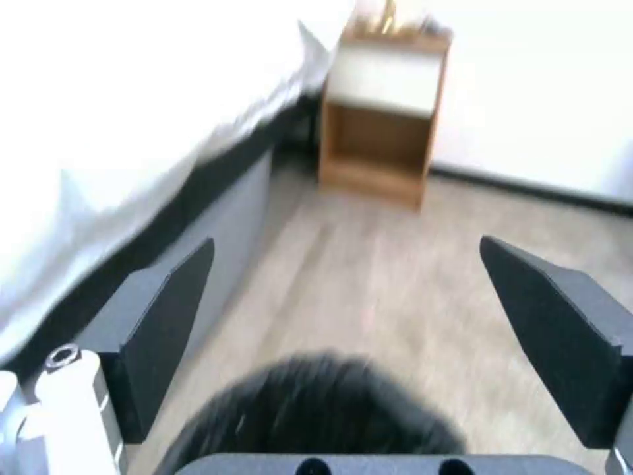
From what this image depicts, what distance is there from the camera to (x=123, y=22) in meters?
0.365

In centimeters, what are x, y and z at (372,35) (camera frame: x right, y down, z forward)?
(16.8, -48.4, 102.0)

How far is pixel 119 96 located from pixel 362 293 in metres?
0.634

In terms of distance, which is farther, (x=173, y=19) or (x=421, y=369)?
(x=421, y=369)

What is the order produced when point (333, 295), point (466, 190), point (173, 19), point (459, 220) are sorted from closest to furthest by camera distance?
point (173, 19)
point (333, 295)
point (459, 220)
point (466, 190)

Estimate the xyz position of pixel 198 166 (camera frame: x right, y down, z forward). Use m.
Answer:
(-0.219, -0.101, 0.589)

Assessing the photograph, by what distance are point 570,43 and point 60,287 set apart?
1535mm

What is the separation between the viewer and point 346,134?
4.779 ft

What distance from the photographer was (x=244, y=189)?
0.810 meters

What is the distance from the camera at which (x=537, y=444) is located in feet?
1.907

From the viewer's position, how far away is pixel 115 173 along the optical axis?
1.193ft

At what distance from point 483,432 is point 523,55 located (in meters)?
1.100

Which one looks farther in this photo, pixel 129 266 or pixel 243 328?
pixel 243 328

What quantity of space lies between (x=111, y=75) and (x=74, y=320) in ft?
0.757

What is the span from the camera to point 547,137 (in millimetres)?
1272

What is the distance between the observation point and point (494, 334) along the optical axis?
77.5 centimetres

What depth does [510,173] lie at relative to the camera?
1.360 meters

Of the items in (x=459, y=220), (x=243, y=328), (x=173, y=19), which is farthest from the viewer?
(x=459, y=220)

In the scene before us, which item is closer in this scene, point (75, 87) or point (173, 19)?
point (75, 87)

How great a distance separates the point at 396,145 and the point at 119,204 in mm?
1198

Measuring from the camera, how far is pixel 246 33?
62.2 cm

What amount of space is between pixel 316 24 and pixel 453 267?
25.26 inches

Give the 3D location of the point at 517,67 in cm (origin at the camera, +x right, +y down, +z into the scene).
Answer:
(75.7, -49.2, 122.3)
